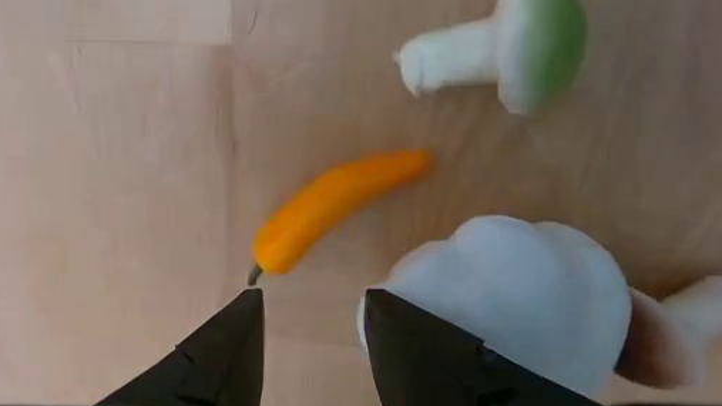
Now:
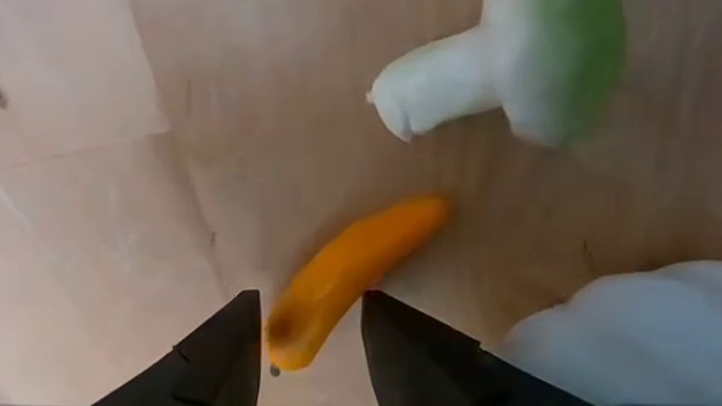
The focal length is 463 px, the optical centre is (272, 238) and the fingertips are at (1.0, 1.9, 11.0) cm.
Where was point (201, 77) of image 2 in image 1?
[270, 6]
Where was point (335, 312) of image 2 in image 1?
[319, 231]
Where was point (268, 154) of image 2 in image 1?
[302, 85]
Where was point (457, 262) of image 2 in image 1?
[426, 206]
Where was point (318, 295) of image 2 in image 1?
[308, 215]
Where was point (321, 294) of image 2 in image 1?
[310, 215]
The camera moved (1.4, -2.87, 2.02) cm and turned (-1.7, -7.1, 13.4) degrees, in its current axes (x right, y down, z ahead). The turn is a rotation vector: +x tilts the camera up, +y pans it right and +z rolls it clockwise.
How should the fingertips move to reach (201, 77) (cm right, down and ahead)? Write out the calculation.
In image 1: (270, 6)
Lens distortion: small
Corrected for the turn = (270, 6) rotated by (1.7, 7.1, -13.4) degrees = (271, -11)
Shift in y = -11 - 77 = -88 px
Pixels from centre = -11 - 238 = -249 px
Depth = (focal length × move down - pixels from centre × move ahead) / shift = (463 × (-2.87) - (-249) × 2.02) / (-88) = (-1328.81 - (-502.98)) / (-88) = -825.83 / (-88) = 9.4 cm
Right of the camera = (x - centre x) × depth / focal length = (201 - 272) × 9.4 / 463 = -1.4 cm
Down from the camera = (y - centre y) × depth / focal length = (77 - 238) × 9.4 / 463 = -3.3 cm
Offset = (right, down, depth) - fingertips = (-1.4, -3.3, 9.4) - (1.0, 1.9, 11.0) = (-2.4, -5.2, -1.6) cm
Between the fingers? no
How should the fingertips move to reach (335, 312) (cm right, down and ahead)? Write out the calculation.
In image 1: (319, 231)
Lens distortion: small
Corrected for the turn = (319, 231) rotated by (1.7, 7.1, -13.4) degrees = (373, 199)
Shift in y = 199 - 312 = -113 px
Pixels from centre = 199 - 238 = -39 px
Depth = (focal length × move down - pixels from centre × move ahead) / shift = (463 × (-2.87) - (-39) × 2.02) / (-113) = (-1328.81 - (-78.78)) / (-113) = -1250.03 / (-113) = 11.1 cm
Right of the camera = (x - centre x) × depth / focal length = (335 - 272) × 11.1 / 463 = 1.5 cm
Down from the camera = (y - centre y) × depth / focal length = (312 - 238) × 11.1 / 463 = 1.8 cm
Offset = (right, down, depth) - fingertips = (1.5, 1.8, 11.1) - (1.0, 1.9, 11.0) = (0.5, -0.1, 0.1) cm
Between the fingers? yes
